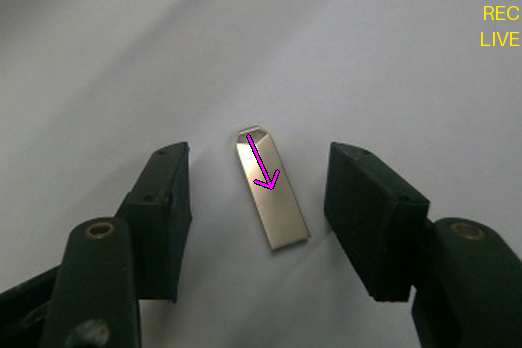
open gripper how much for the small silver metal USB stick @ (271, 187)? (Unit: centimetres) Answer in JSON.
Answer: {"answer_cm": 1.2}
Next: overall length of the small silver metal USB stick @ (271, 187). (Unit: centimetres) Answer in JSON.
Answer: {"answer_cm": 3.9}
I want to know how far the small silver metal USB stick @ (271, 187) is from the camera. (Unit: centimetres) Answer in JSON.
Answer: {"answer_cm": 10.9}
